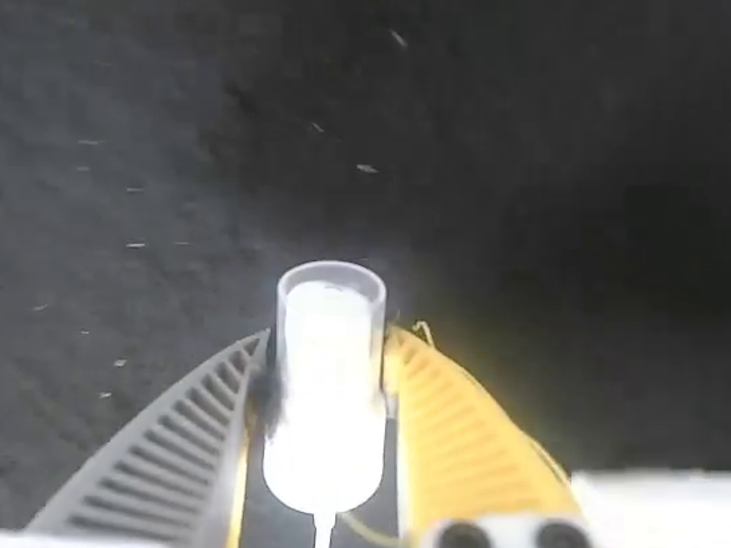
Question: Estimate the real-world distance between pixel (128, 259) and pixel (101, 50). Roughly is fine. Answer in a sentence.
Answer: I get 0.05 metres.

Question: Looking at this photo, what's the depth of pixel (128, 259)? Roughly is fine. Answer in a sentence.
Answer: It's about 0.16 metres away.

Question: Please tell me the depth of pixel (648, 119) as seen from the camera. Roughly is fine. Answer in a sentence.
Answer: It's roughly 0.14 metres from the lens.

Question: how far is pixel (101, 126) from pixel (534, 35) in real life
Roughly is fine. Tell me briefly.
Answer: Roughly 0.10 metres in a straight line.

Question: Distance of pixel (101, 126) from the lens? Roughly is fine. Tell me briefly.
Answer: Maybe 0.15 metres.

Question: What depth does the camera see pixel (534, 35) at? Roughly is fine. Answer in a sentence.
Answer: I'd estimate 0.13 metres.

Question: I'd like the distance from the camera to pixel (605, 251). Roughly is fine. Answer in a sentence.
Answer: It's 0.15 metres away.

